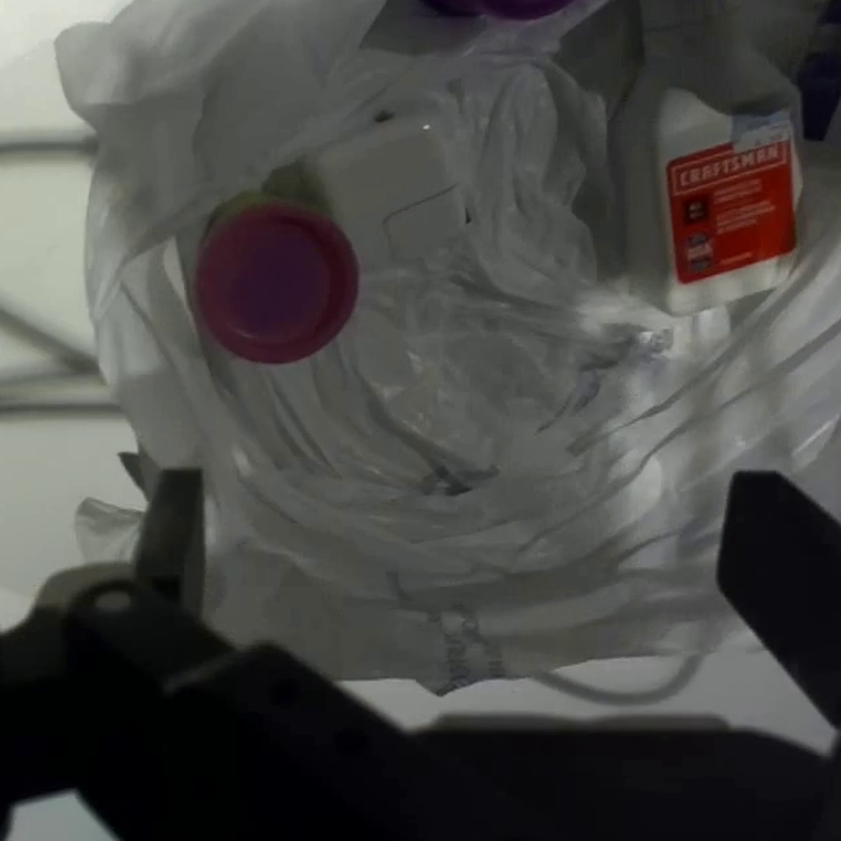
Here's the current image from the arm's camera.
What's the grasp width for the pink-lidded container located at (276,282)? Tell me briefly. About 5.1 centimetres.
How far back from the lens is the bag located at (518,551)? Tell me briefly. 37.2 centimetres from the camera.
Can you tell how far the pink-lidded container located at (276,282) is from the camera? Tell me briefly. It's roughly 29.4 centimetres from the lens.
